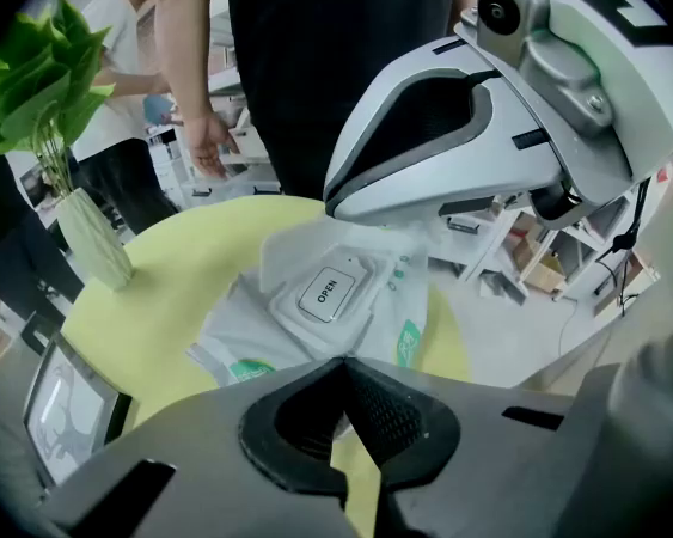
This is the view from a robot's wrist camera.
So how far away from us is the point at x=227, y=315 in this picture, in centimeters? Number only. 9.9
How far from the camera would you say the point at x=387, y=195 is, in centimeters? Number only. 7.2
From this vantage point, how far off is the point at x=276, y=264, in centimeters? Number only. 13.5
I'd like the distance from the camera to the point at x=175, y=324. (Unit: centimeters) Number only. 13.0
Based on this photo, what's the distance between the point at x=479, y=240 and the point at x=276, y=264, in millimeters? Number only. 1012
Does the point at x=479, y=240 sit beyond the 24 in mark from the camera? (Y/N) Y.
